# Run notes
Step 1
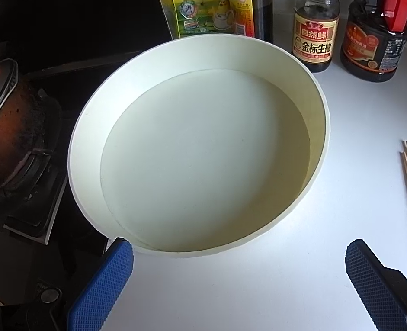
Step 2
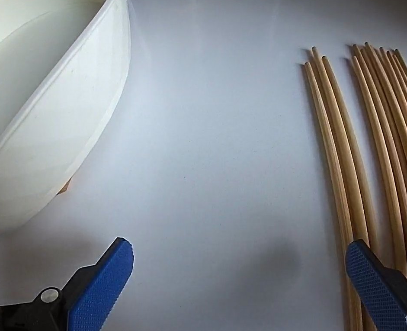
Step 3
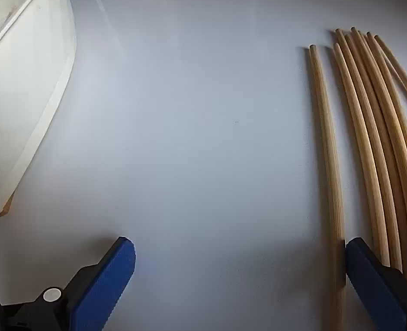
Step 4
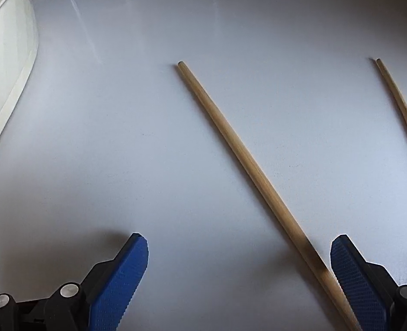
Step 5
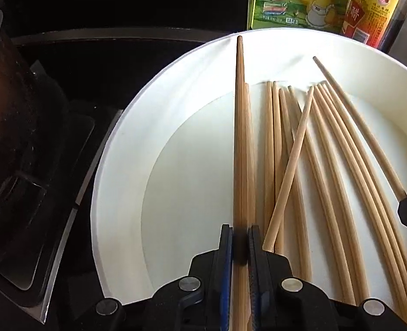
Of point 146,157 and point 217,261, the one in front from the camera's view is point 217,261.
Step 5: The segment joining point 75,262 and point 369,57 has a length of 0.322 meters.
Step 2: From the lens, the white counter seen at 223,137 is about 0.170 meters away.
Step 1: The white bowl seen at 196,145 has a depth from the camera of 0.316 meters.
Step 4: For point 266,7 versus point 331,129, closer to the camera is point 331,129.
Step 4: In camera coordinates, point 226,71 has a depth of 0.167 meters.
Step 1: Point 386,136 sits 0.295 meters from the camera.
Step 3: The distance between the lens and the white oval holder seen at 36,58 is 0.114 meters.
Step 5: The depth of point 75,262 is 0.207 meters.
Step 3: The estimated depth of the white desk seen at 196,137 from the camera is 0.140 meters.
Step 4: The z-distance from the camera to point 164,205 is 0.134 meters.
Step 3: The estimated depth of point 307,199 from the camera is 0.119 meters.
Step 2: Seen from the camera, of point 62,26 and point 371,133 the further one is point 62,26.
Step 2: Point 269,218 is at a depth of 0.144 meters.
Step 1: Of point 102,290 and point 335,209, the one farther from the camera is point 335,209.
